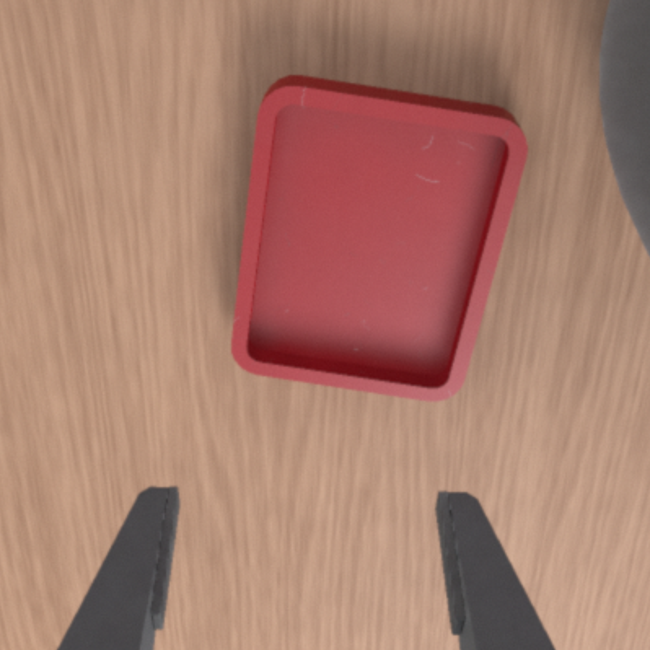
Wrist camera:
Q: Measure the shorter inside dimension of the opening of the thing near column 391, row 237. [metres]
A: 0.063m
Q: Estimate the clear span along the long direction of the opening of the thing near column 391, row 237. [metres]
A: 0.081m
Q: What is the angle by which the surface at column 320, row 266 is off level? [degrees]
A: 0°
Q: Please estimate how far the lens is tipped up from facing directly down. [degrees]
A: 28°
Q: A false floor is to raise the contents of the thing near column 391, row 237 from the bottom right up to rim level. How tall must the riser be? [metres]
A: 0.008m
